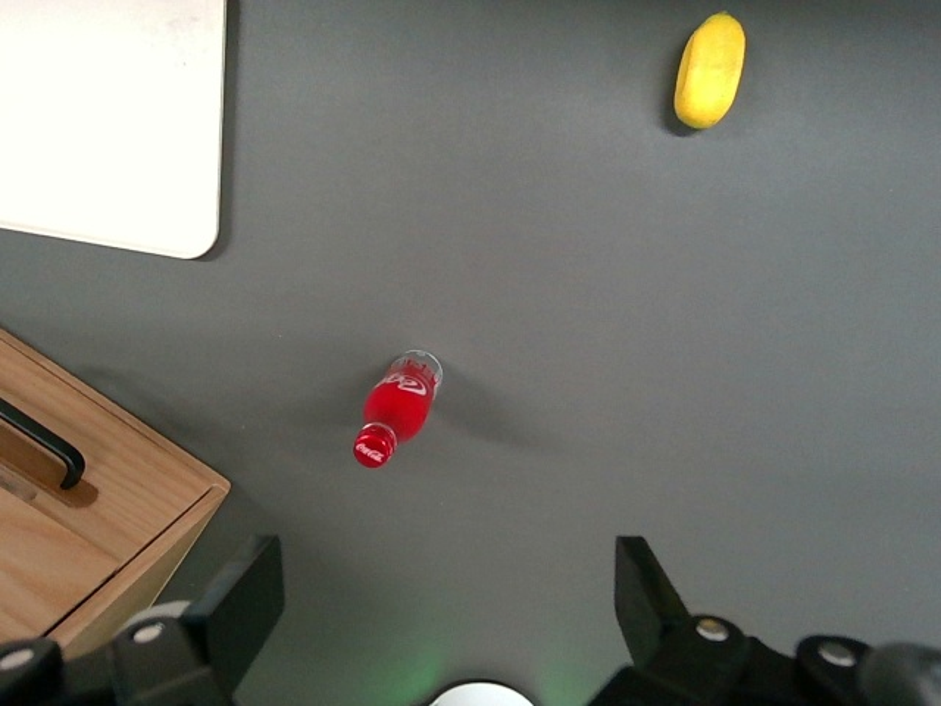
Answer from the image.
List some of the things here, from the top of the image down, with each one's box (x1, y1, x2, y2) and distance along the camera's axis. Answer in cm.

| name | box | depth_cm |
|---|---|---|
| white board | [0, 0, 225, 259] | 53.4 |
| yellow mango | [675, 12, 745, 129] | 46.2 |
| wooden drawer box | [0, 331, 229, 656] | 43.9 |
| red coca-cola bottle | [354, 350, 443, 468] | 45.8 |

